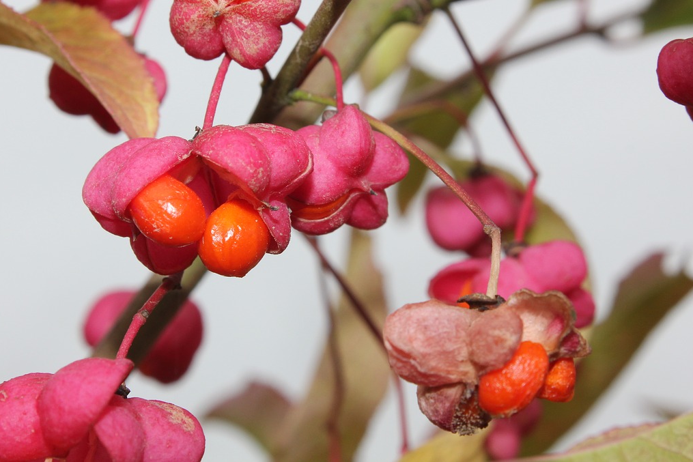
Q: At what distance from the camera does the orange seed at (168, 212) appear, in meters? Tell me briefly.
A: 0.100 metres, roughly.
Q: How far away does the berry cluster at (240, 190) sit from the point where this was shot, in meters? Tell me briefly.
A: That's 0.103 metres.
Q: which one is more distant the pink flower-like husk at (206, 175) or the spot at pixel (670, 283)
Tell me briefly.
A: The spot at pixel (670, 283) lies farther out.
